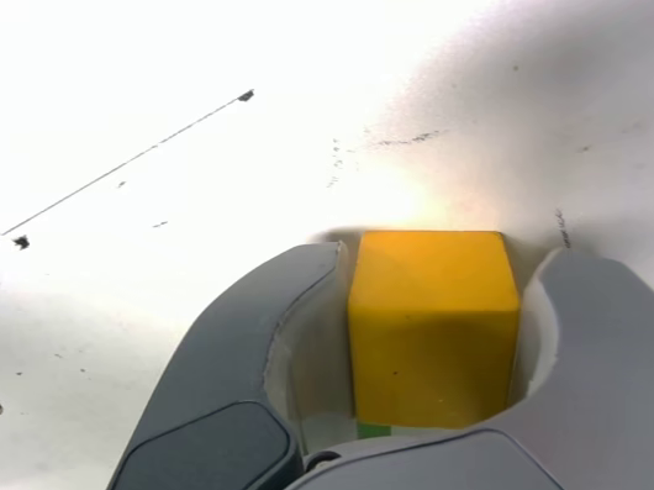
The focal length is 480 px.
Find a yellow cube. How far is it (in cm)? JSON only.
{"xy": [434, 296], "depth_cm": 11.2}
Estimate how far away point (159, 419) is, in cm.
7.5
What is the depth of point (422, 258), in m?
0.128
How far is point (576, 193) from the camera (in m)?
0.129
